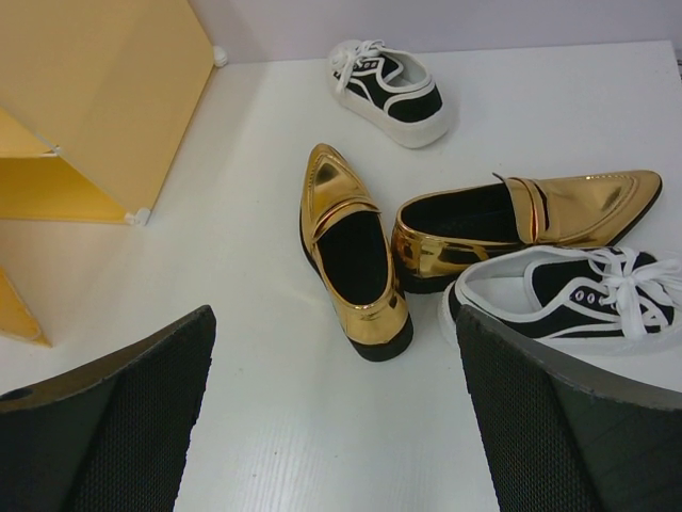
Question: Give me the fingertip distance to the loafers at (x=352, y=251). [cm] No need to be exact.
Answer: Roughly 27 centimeters

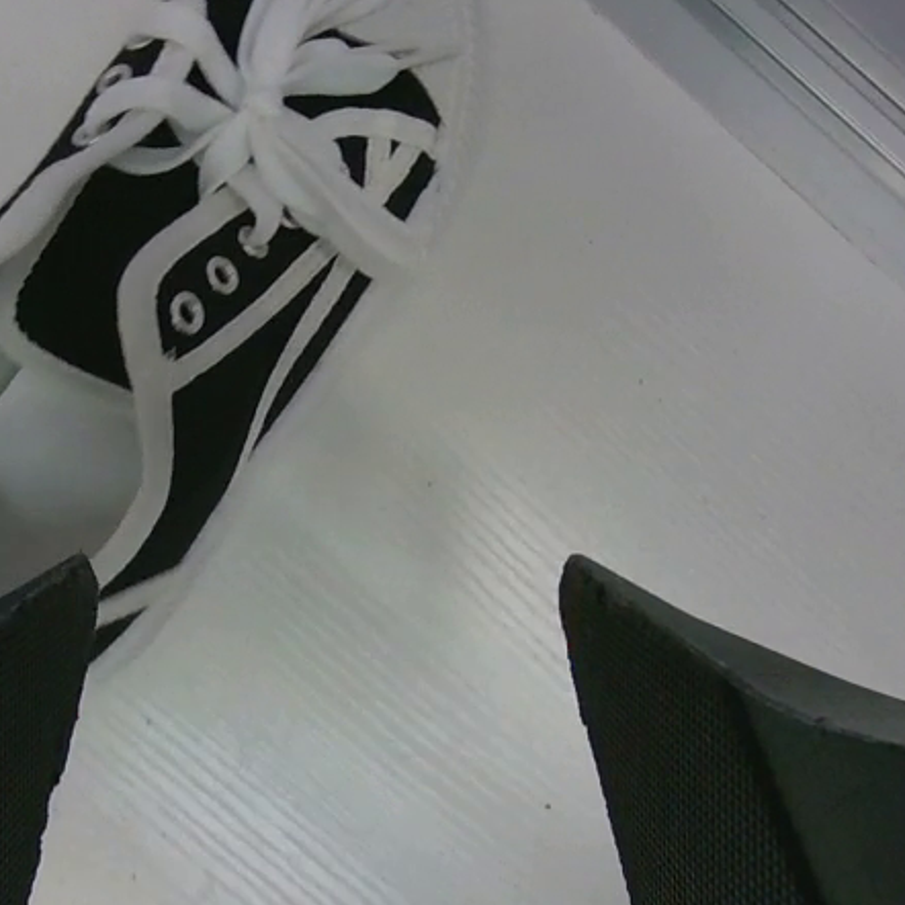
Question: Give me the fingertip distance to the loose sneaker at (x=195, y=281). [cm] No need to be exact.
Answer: Roughly 7 centimeters

